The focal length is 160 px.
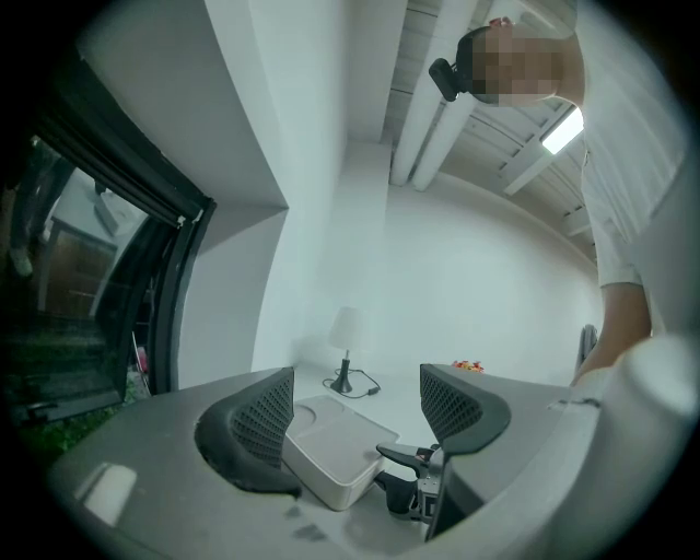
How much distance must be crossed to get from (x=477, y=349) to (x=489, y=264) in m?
0.764

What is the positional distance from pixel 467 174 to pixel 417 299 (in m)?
1.462

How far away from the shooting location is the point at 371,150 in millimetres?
1240

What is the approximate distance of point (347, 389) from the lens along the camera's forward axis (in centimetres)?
63.4

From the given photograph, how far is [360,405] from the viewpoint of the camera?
53.7 cm

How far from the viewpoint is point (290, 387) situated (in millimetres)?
86

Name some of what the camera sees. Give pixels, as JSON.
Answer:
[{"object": "tray", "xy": [335, 461]}]

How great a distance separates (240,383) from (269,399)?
0.053ft

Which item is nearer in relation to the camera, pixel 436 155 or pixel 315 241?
pixel 315 241

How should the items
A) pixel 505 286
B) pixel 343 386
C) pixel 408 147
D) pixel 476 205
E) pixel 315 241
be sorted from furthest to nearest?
pixel 476 205 > pixel 505 286 > pixel 408 147 > pixel 315 241 > pixel 343 386

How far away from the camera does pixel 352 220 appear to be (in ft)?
3.651

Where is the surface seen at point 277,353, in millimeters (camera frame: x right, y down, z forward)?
(-269, 263, 538)

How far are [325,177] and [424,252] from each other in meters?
0.932

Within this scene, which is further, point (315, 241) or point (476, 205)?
point (476, 205)

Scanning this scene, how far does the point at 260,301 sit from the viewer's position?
38.9cm

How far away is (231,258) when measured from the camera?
406mm

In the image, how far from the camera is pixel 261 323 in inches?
15.61

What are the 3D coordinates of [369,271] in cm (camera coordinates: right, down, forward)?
(11.0, -6.1, 104.8)
